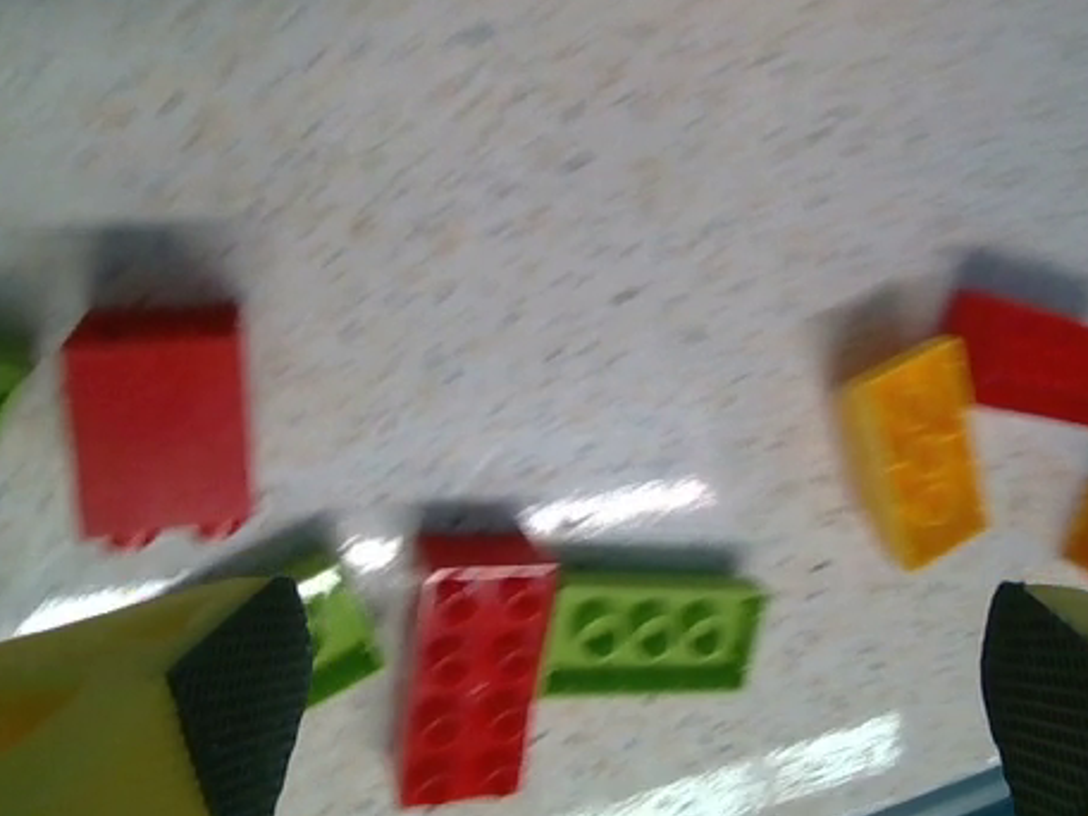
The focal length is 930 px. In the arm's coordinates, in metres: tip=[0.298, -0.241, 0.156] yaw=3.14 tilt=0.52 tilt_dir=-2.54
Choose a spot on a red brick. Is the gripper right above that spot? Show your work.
Red brick: at (471, 664)
Going straight down, the gripper lands at: (392, 334)
Error right in the picture ≈ 0.011 m
Error up in the picture ≈ -0.077 m
Picture right, in the arm's axes = (cos(yaw), sin(yaw)) = (cos(3.14), sin(3.14)) = (-1.000, 0.002)
Picture up, in the arm's axes = (-sin(yaw), cos(yaw)) = (-0.002, -1.000)
Move = error right * picture right + error up * picture up = 0.011 * (-1.000, 0.002) + (-0.077) * (-0.002, -1.000) = (-0.011, 0.077) m
Target = tip + move = (0.298, -0.241) + (-0.011, 0.077) = (0.287, -0.164) m
Length of the move = sqrt((-0.011)^2 + 0.077^2) = 0.078 m
Lined up (within 0.02 m)? 0.078 >= 0.02, so no
